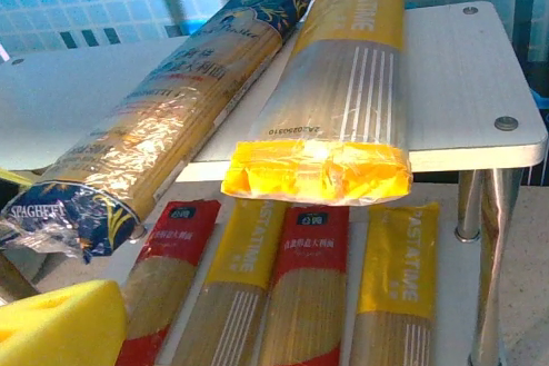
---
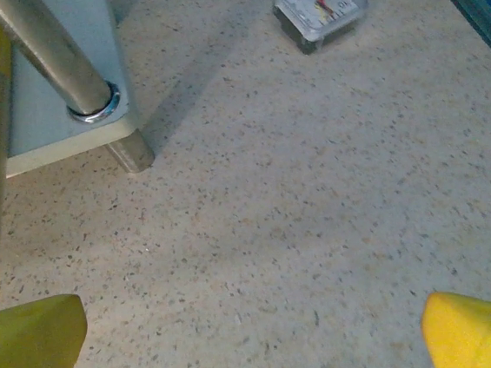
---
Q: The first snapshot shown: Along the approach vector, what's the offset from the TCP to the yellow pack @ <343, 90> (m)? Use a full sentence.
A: Looking down the gripper's axis, the fingertips are behind the yellow pack @ <343, 90> by 0.164 m.
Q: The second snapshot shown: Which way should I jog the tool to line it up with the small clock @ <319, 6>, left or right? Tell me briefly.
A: The small clock @ <319, 6> lies to the gripper's right.
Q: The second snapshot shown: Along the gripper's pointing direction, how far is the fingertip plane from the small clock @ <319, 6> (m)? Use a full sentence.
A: Moving straight along its axis, the tool tip reaches the level of the small clock @ <319, 6> after 0.243 m.
